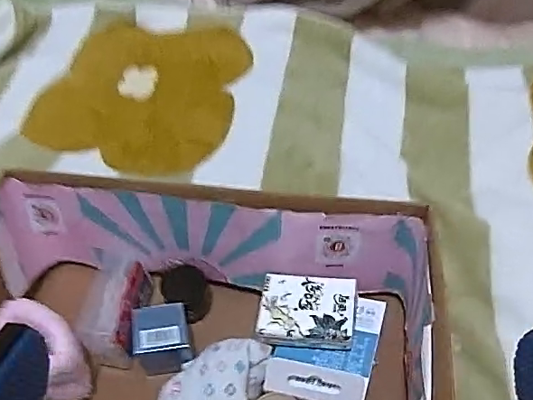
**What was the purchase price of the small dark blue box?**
The photo cannot show this.

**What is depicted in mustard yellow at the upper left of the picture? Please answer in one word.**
Flower

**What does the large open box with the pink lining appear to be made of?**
It appears to be made of brown cardboard.

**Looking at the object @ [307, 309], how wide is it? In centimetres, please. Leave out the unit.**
6.1

